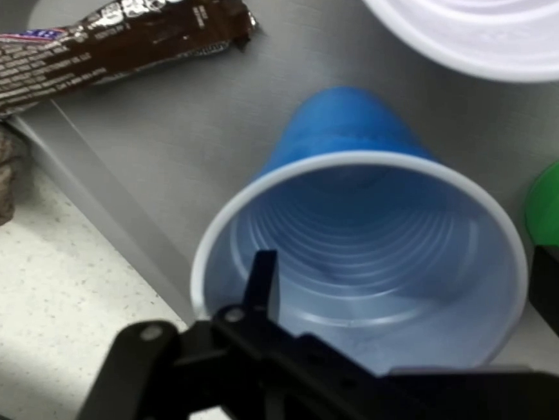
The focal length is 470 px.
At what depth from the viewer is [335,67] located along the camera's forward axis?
0.215m

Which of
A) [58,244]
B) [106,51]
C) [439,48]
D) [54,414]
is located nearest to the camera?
[439,48]

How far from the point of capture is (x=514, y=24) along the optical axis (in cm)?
11.6

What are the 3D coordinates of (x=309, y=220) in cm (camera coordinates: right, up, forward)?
(1.4, -0.5, 21.7)

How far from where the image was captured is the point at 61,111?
0.792ft

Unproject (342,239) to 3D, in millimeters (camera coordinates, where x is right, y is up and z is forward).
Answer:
(29, -13, 211)

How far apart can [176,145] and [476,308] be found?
0.538ft

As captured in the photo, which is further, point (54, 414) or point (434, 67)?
point (54, 414)

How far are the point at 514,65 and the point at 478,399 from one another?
0.068 m

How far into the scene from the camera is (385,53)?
0.210 metres

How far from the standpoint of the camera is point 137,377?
0.093 metres

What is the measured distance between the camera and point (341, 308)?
0.607 feet

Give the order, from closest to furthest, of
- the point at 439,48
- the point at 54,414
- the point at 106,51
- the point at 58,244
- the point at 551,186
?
the point at 439,48 → the point at 106,51 → the point at 551,186 → the point at 58,244 → the point at 54,414

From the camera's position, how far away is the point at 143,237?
26.6 cm

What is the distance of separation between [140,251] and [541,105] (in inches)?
8.57

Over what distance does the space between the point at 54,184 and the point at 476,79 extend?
0.226 m

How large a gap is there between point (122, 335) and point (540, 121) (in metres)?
0.206

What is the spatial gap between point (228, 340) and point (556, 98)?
19.3 centimetres

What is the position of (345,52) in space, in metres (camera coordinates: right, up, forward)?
(0.030, 0.071, 0.211)

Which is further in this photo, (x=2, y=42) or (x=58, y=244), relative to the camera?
(x=58, y=244)

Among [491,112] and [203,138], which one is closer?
[491,112]

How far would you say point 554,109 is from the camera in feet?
0.699

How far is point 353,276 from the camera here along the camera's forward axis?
0.195 meters
